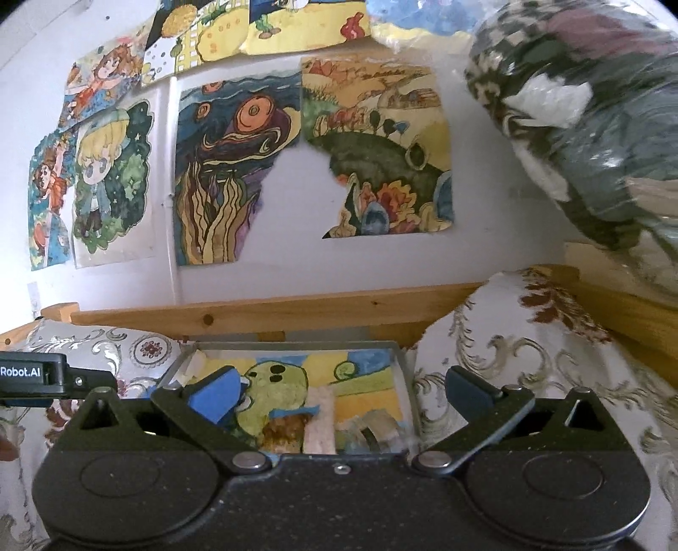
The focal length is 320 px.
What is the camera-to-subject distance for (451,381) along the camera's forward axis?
0.121 meters

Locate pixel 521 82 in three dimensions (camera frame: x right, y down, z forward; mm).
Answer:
(214, -251, 272)

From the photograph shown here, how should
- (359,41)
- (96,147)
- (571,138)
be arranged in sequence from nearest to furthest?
(571,138), (359,41), (96,147)

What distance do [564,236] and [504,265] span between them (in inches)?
6.62

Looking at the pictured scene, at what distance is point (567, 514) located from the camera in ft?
0.108

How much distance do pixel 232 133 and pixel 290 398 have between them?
0.482 metres

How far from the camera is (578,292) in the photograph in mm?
452

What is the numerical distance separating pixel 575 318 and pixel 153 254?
28.52 inches

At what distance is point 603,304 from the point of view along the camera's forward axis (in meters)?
0.381

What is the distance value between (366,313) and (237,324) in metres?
0.219

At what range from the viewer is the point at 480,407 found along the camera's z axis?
0.311 ft

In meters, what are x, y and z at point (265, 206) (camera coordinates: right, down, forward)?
(-0.138, -0.157, 0.550)

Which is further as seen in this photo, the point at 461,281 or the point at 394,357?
the point at 461,281

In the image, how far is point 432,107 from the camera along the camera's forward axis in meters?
0.510

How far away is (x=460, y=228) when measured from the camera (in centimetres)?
55.3

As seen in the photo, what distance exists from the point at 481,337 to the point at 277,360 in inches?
12.68

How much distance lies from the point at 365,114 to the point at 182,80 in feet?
1.314

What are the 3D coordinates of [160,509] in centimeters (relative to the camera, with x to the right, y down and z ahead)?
(-3.0, 3.6, 3.7)

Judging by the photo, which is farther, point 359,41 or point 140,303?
point 140,303

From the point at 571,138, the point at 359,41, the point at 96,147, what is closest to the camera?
the point at 571,138

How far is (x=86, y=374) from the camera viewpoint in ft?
0.470

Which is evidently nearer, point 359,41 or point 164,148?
point 359,41

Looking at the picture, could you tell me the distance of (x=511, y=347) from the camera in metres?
0.321
